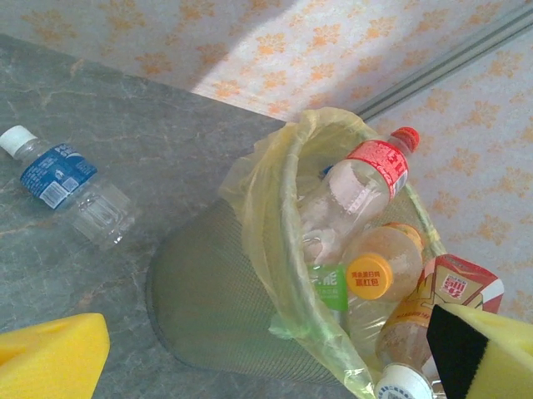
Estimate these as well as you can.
Reading the picture downward from its upper edge, which comes last, the red cap located at (x=408, y=135) or the white cap located at (x=400, y=382)? the white cap
A list sorted from nearest to farthest from the camera puts the white cap located at (x=400, y=382) before the blue-labelled bottle located at (x=58, y=174). Is that order correct or wrong? correct
In a mirrored copy of the camera image, which side of the blue-labelled bottle located at (x=58, y=174) would the red cap located at (x=408, y=135) appear on: right or left? left
With one ping from a sonar on the camera, would it pick up the echo off the white cap located at (x=400, y=382) after the one off the red cap located at (x=408, y=135)? no
Reading the camera's view from left to right, is the gripper reached before the white cap located at (x=400, y=382)? yes
Imagine a barrier running down the left edge of the frame. Which would be nearer to it sideways, the red cap located at (x=408, y=135) or the blue-labelled bottle located at (x=58, y=174)? the blue-labelled bottle
